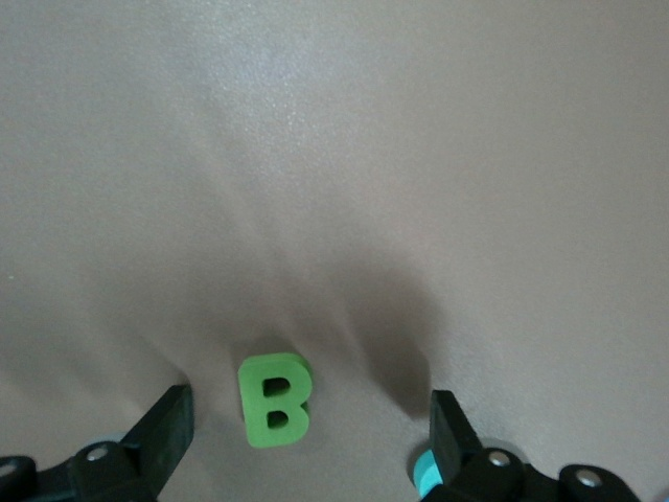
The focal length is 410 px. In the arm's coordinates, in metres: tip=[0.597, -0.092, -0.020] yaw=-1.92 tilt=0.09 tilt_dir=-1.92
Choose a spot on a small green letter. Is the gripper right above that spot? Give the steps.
Small green letter: at (275, 381)
Going straight down, the gripper lands at: (312, 408)
Gap right in the image ≈ -0.014 m
Gap up in the image ≈ 0.018 m
Image right, in the arm's axes = (cos(yaw), sin(yaw)) = (cos(-1.92), sin(-1.92)) = (-0.342, -0.940)
Image up, in the arm's axes = (-sin(yaw), cos(yaw)) = (0.940, -0.342)
Move = gap right * image right + gap up * image up = -0.014 * (-0.342, -0.940) + 0.018 * (0.940, -0.342) = (0.022, 0.007) m
Target = tip + move = (0.597, -0.092) + (0.022, 0.007) = (0.619, -0.085) m
Length of the move = sqrt(0.022^2 + 0.007^2) = 0.023 m
Lined up (within 0.02 m)? 0.023 >= 0.02, so no
